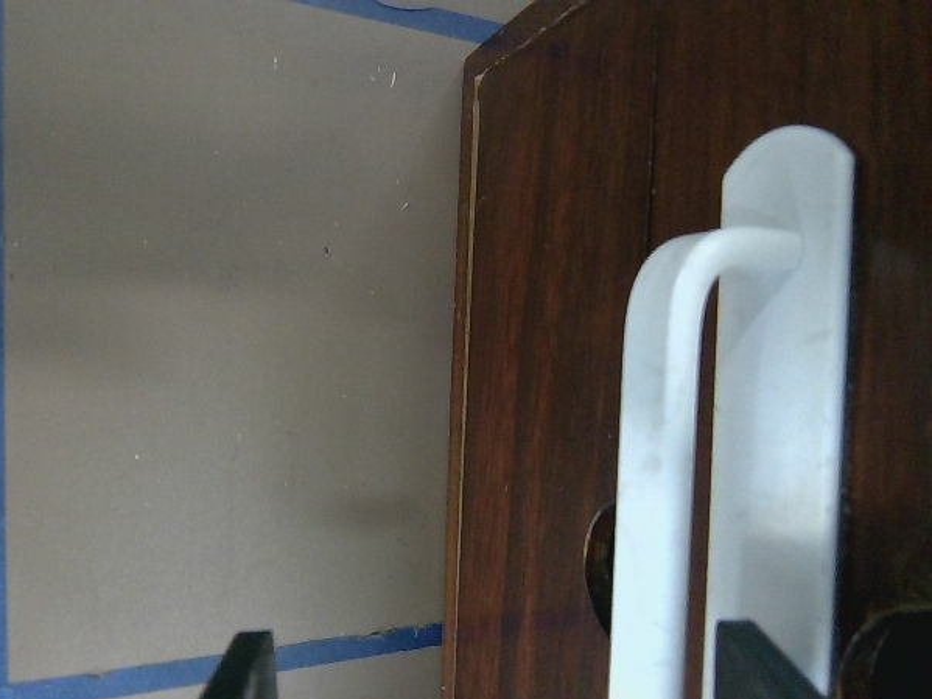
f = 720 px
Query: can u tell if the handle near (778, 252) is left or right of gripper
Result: Right
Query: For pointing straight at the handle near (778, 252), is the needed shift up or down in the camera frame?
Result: Up
